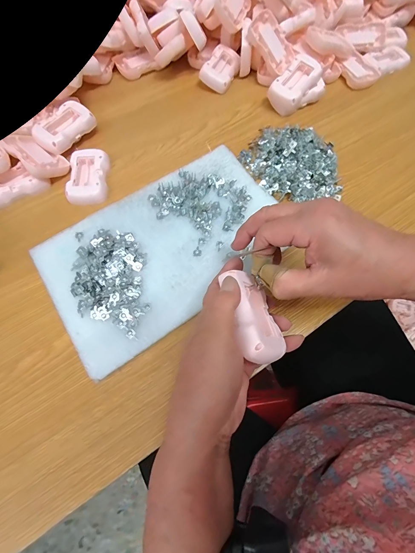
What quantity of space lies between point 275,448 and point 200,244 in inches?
10.83

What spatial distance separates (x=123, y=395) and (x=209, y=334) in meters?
0.151

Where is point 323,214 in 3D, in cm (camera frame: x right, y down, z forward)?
(8.6, -4.6, 18.9)

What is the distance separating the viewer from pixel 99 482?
243mm

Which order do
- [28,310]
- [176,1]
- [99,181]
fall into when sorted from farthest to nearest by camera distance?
1. [176,1]
2. [99,181]
3. [28,310]

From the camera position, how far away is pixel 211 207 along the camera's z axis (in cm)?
34.2

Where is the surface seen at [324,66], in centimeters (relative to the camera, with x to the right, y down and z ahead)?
(20.7, -37.2, 45.1)

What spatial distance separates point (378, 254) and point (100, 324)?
0.270 meters

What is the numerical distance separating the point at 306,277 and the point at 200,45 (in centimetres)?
44.7

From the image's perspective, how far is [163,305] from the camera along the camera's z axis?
29.5 cm

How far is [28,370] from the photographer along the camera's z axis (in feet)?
0.915

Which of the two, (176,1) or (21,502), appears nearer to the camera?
(21,502)

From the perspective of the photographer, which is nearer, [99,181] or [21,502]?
[21,502]

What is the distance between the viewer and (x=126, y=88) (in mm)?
448

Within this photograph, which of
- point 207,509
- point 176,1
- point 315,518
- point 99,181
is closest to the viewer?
point 207,509

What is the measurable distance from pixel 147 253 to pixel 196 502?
0.793 feet

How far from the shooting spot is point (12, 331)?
0.292 m

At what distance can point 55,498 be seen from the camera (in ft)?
0.790

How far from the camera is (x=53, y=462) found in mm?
247

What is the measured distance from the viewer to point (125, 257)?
12.23 inches

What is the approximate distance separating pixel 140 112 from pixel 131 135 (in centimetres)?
5.3

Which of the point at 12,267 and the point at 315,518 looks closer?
the point at 315,518

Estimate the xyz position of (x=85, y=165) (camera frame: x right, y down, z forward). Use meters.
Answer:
(-0.177, -0.159, 0.368)
